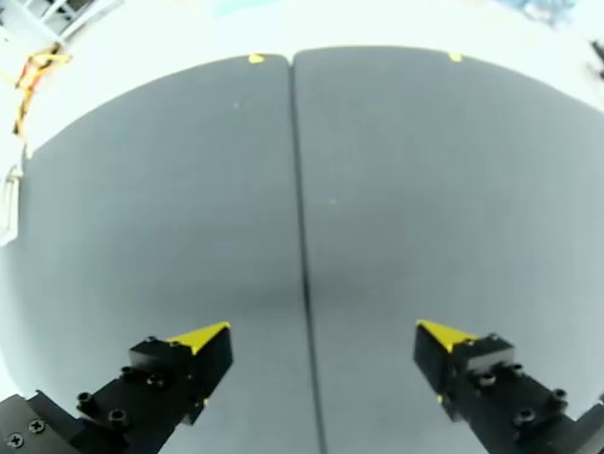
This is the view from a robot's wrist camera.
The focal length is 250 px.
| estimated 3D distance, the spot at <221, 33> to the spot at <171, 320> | 39.4 cm |
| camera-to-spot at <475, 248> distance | 22.9 cm |
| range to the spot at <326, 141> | 25.2 cm |
